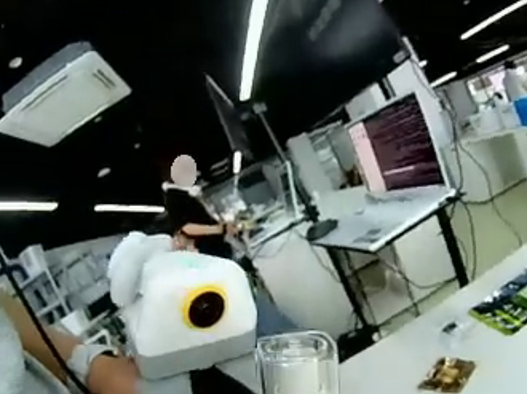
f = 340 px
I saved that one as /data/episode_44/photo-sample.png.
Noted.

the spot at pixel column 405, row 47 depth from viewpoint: 52 cm
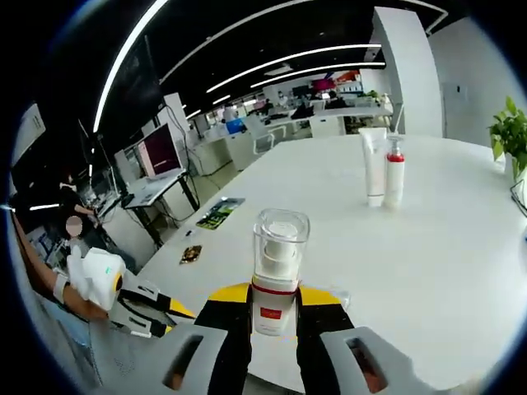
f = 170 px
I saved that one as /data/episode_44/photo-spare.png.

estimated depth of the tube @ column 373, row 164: 31 cm
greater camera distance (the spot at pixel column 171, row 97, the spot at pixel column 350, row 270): The spot at pixel column 171, row 97
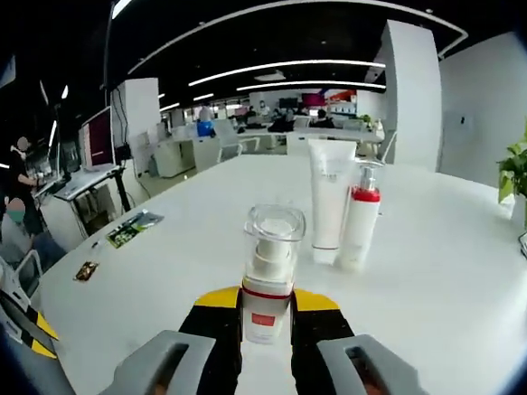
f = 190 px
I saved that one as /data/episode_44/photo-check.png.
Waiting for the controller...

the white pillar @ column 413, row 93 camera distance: 163 cm
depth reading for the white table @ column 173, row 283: 25 cm
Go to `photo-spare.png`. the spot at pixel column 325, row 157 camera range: 72 cm
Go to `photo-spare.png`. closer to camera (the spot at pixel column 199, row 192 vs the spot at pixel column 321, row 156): The spot at pixel column 321, row 156
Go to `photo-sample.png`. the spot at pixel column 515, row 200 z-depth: 263 cm
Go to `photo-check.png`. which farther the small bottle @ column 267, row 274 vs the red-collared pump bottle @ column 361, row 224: The red-collared pump bottle
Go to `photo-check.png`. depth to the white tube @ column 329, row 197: 23 cm
